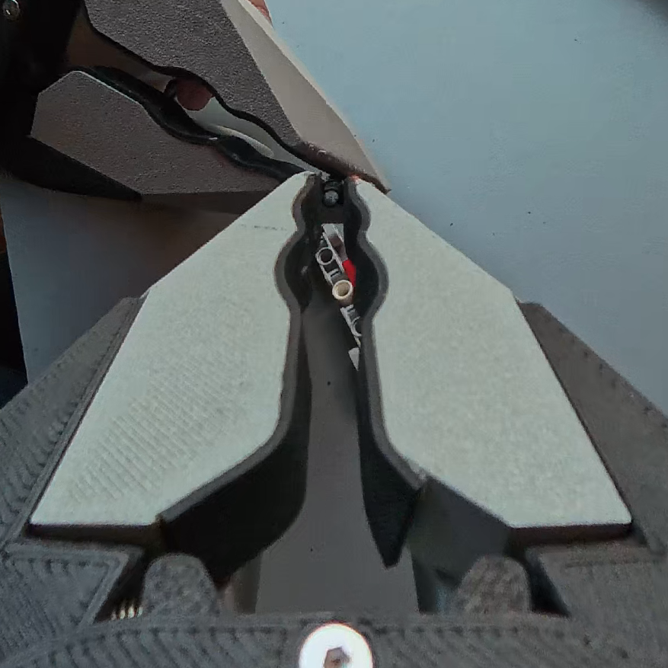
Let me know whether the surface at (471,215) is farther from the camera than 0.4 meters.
no

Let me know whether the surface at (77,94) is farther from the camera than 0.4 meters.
no

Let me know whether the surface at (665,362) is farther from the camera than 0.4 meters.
no

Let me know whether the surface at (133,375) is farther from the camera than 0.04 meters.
yes

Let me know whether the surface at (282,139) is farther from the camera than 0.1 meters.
yes

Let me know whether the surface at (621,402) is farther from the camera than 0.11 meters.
no

